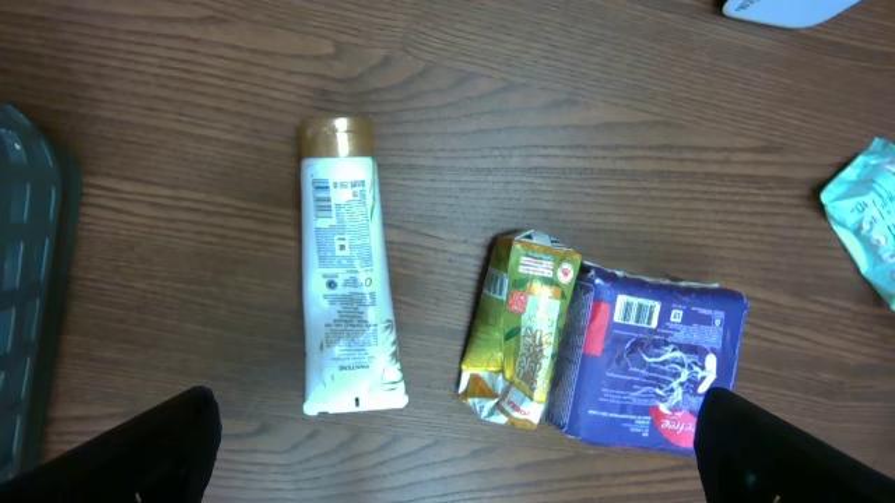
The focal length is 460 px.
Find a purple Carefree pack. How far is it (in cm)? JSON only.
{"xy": [653, 329], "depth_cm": 31.6}
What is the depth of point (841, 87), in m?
0.384
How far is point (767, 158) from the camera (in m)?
0.380
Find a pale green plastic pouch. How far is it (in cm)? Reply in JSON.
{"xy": [859, 193], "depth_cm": 38.9}
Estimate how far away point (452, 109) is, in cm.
33.9
